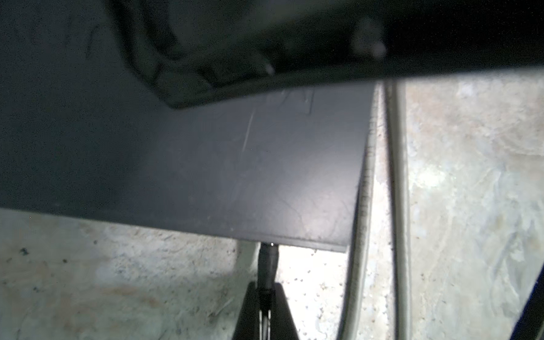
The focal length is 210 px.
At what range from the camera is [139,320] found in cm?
8.8

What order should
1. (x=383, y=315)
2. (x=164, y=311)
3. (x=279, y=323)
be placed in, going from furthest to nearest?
(x=383, y=315) → (x=164, y=311) → (x=279, y=323)

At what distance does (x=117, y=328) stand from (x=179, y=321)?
0.026 meters

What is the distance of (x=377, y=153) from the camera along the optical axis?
0.371 feet

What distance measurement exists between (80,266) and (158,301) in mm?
36

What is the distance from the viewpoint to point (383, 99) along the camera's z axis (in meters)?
0.113

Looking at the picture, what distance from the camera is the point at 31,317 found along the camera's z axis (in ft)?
0.260

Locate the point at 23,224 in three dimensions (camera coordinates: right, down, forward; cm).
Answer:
(-10.2, 2.1, 7.8)

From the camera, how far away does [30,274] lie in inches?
3.10

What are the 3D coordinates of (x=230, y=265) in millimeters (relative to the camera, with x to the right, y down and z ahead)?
(-20, 43, 97)

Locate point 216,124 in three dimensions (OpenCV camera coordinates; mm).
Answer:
(-22, -16, 80)

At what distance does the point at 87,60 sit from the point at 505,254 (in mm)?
238

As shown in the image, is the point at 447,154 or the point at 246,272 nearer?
the point at 246,272

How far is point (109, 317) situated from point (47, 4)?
0.383 ft

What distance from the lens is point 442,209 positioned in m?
0.123

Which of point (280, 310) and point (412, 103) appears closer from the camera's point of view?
point (280, 310)

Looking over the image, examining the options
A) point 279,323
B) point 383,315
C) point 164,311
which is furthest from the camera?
point 383,315

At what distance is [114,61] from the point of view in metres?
0.074

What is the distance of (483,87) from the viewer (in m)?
0.128

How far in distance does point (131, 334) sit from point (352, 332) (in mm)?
108

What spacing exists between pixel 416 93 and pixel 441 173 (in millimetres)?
45

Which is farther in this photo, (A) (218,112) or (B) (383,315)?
(B) (383,315)

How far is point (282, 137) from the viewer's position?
8.4cm
